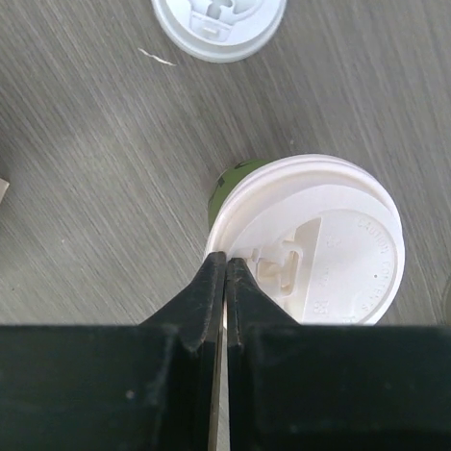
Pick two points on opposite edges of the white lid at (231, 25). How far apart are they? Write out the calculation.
Physical size ≈ 7.5 cm
Opposite edges: (162, 25), (277, 25)
Apparent size = 277 − 162 = 115 px
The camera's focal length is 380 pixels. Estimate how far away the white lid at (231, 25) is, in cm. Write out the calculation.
Depth = focal length × physical size ÷ apparent size = 380 × 7.5 ÷ 115 = 24.8 cm
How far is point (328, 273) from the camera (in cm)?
15.0
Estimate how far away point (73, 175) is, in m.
0.27
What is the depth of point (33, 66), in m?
0.24
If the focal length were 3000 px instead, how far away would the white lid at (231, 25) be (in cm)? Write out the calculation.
Depth = focal length × physical size ÷ apparent size = 3000 × 7.5 ÷ 115 = 195.7 cm
